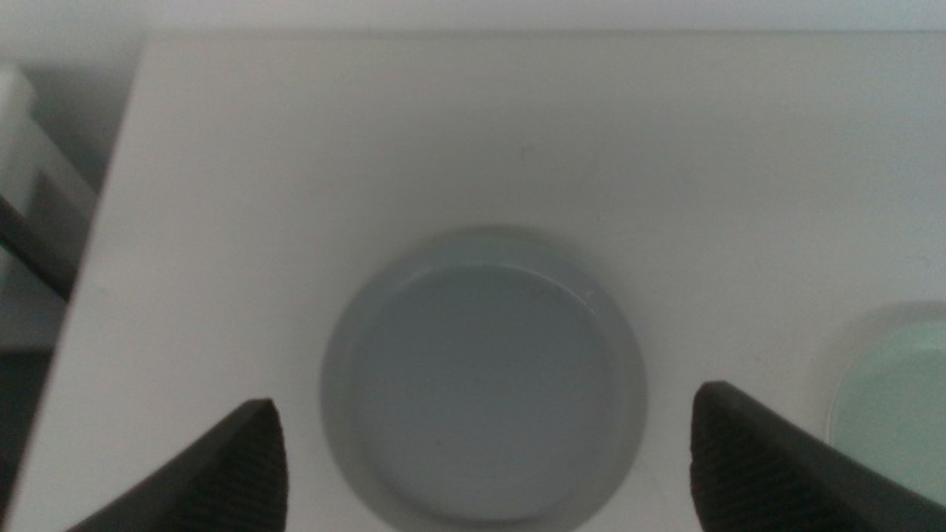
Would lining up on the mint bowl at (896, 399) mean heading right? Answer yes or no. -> yes
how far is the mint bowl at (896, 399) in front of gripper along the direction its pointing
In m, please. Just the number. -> 0.234
